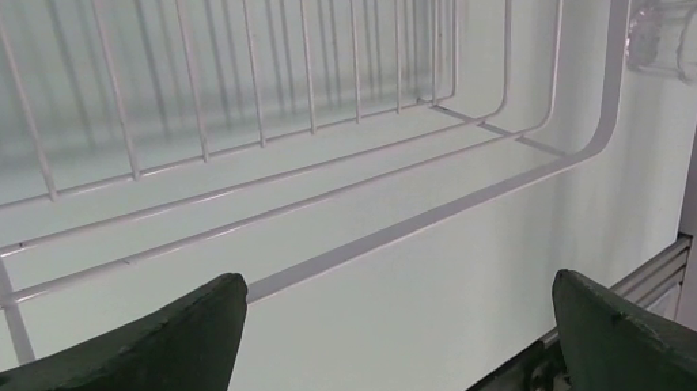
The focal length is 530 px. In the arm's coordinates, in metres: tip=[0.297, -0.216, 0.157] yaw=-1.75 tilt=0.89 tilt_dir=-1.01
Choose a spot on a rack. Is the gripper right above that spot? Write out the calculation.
Rack: at (180, 31)
Spot straight below the gripper: (190, 182)
Offset right in the picture ≈ 0.004 m
Offset up in the picture ≈ 0.069 m
Picture right, in the arm's axes = (cos(yaw), sin(yaw)) = (cos(-1.75), sin(-1.75)) = (-0.178, -0.984)
Picture up, in the arm's axes = (-sin(yaw), cos(yaw)) = (0.984, -0.178)
Move = offset right × picture right + offset up × picture up = 0.004 × (-0.178, -0.984) + 0.069 × (0.984, -0.178) = (0.067, -0.016) m
Goal = tip + move = (0.297, -0.216) + (0.067, -0.016) = (0.364, -0.232) m
Length of the move = √(0.067² + (-0.016)²) = 0.069 m
Lined up (within 0.02 m)? 0.069 ≥ 0.02, so no
